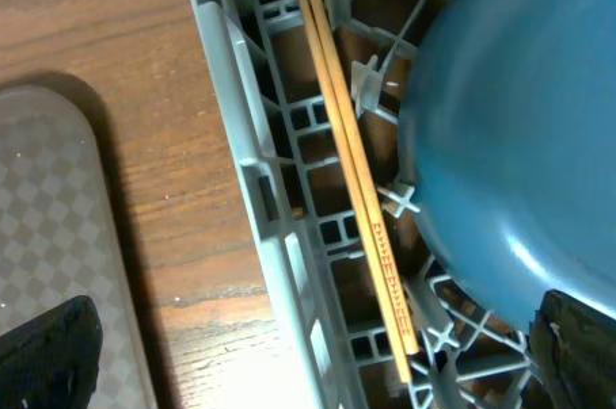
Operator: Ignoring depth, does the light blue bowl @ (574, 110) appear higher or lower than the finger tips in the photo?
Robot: higher
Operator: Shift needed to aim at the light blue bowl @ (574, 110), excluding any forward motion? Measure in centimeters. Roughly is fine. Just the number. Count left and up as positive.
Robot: -9, +3
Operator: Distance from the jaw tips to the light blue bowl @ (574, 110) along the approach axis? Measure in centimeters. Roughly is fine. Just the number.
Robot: 8
